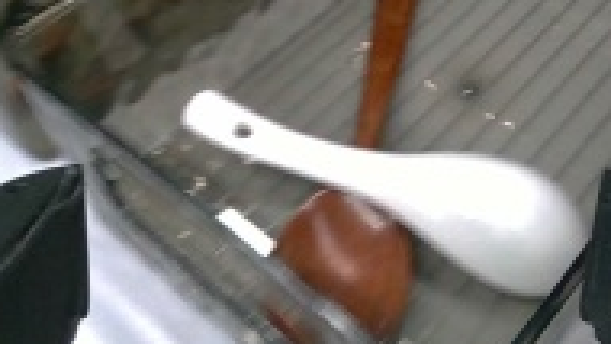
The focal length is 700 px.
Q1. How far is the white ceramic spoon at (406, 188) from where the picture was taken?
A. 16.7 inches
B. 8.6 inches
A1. B

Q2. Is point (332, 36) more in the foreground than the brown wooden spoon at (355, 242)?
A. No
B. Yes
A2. A

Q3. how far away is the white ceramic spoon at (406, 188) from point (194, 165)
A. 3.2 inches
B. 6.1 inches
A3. A

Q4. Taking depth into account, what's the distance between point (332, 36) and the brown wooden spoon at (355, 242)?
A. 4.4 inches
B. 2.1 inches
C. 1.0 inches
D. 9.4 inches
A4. A

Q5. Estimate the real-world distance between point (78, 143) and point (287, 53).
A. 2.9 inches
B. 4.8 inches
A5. B

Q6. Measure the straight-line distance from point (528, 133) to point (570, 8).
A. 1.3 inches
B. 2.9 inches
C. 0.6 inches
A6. B

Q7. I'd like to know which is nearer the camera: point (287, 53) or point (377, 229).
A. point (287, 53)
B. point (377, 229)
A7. B

